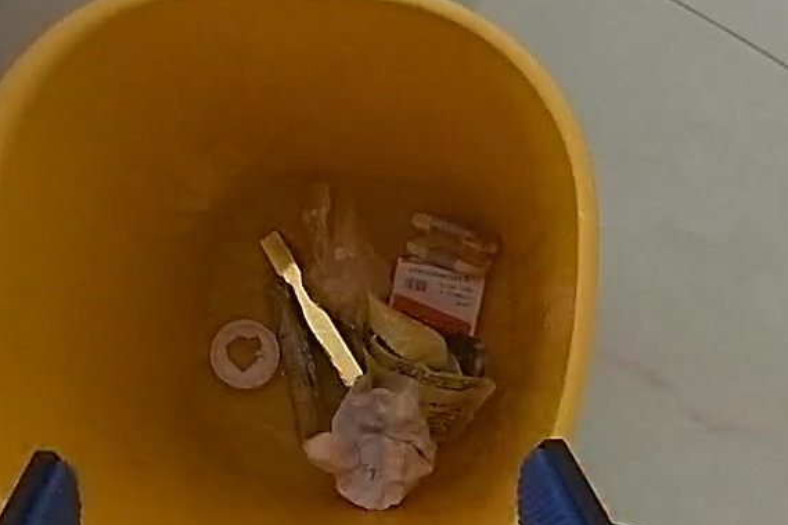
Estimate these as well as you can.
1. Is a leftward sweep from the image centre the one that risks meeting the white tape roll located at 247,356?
Yes
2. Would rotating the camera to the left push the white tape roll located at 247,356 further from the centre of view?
No
